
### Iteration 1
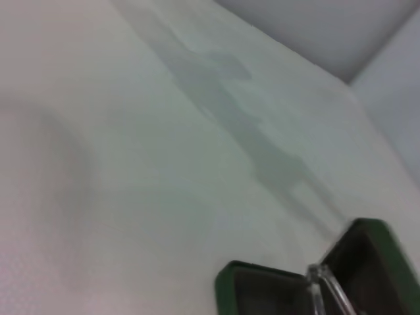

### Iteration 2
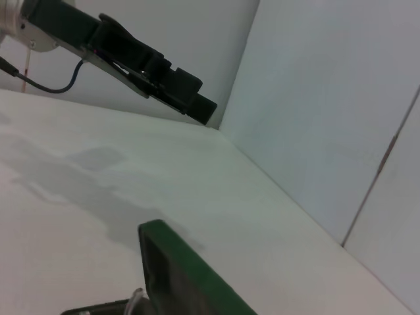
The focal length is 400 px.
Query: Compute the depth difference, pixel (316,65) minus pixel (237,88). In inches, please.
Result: -7.0 inches
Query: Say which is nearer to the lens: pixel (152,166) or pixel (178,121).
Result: Pixel (152,166)
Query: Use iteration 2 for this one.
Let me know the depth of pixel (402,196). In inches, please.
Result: 18.1 inches
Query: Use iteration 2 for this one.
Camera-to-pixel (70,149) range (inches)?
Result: 21.9 inches
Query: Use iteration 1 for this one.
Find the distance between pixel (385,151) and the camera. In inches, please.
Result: 23.3 inches
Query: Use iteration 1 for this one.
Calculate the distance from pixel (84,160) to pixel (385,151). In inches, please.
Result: 18.9 inches
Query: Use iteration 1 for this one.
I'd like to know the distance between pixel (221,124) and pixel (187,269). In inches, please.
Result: 7.0 inches
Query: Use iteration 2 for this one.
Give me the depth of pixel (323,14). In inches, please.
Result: 23.7 inches
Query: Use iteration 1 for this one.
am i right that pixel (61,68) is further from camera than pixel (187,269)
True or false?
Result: True
